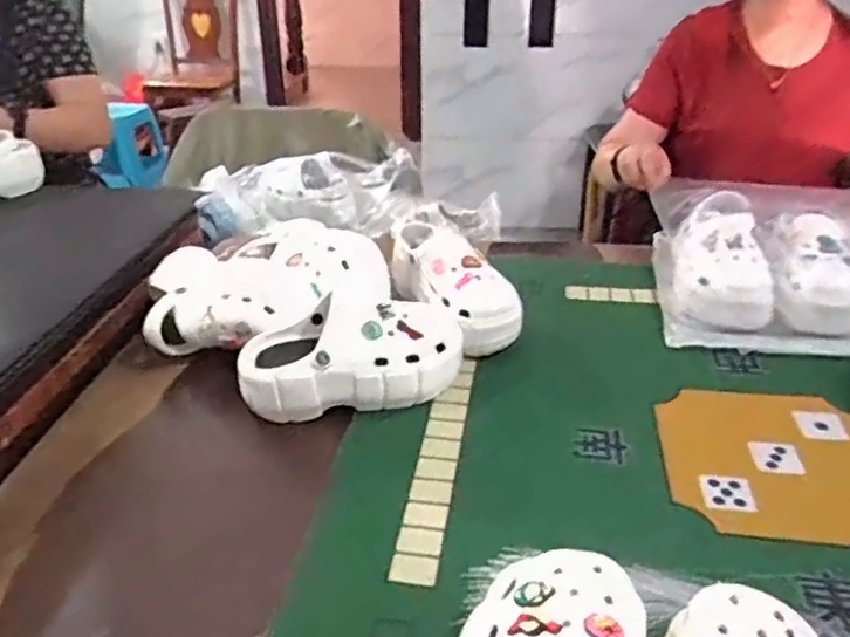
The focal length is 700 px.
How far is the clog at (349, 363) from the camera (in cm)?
79.4
